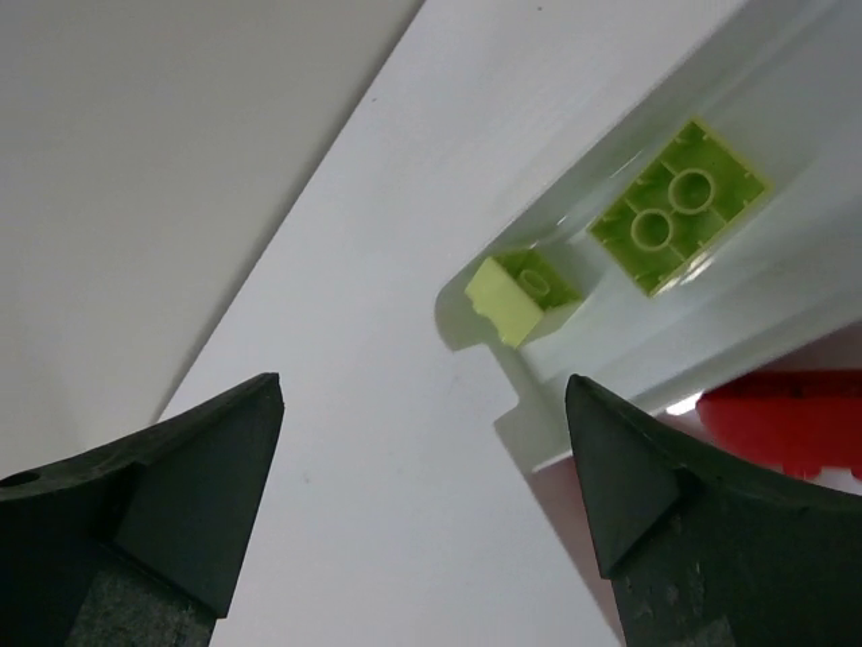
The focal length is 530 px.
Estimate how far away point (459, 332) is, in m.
0.22
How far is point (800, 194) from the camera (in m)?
0.15
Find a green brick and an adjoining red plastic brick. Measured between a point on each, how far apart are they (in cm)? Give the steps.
Green brick: pixel (695, 189), depth ≈ 15.6 cm
Adjoining red plastic brick: pixel (795, 421), depth ≈ 14.0 cm
Gap across the image ≈ 6.9 cm
Depth gap = 15.6 - 14.0 = 1.6 cm
Distance = sqrt(gap across the image^2 + depth gap^2) = sqrt(6.9^2 + 1.6^2) = 7.1 cm
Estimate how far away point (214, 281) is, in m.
0.37
